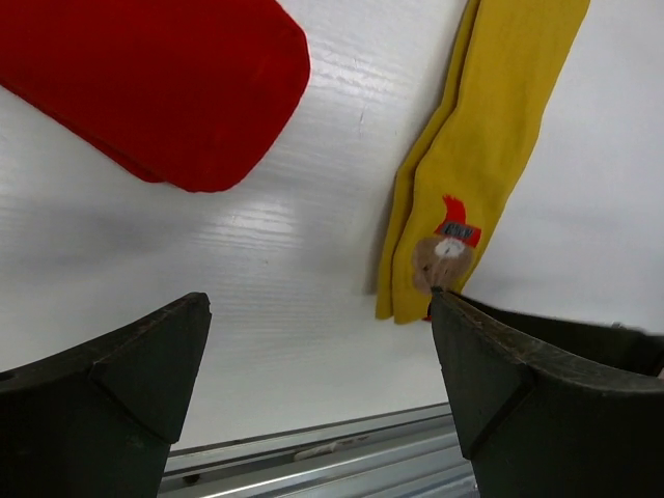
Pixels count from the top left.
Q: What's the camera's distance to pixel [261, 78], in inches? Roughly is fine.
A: 6 inches.
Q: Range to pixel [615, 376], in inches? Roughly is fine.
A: Around 3 inches.
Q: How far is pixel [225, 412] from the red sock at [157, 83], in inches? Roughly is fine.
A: It comes to 7 inches.
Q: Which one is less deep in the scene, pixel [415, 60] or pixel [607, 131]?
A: Pixel [415, 60] is nearer.
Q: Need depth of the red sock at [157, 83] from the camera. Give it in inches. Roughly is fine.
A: It's about 5 inches away.
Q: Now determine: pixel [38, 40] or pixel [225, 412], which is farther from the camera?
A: Pixel [225, 412] is the more distant one.
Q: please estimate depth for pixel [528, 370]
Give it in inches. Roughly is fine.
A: Roughly 3 inches from the viewpoint.
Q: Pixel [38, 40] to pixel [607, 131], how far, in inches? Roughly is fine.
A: approx 13 inches
